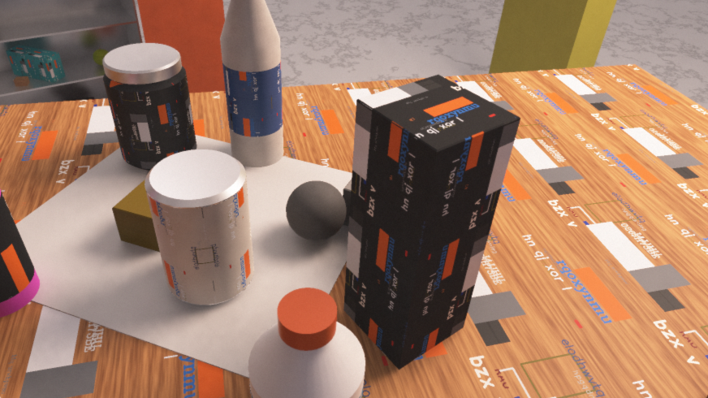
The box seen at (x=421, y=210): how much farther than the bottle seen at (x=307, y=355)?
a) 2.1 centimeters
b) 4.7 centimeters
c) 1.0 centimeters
b) 4.7 centimeters
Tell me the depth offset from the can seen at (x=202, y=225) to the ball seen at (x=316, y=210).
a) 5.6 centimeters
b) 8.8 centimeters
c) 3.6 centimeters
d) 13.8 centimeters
b) 8.8 centimeters
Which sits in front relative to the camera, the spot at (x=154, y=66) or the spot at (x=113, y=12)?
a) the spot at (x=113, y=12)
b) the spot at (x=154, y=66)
b) the spot at (x=154, y=66)
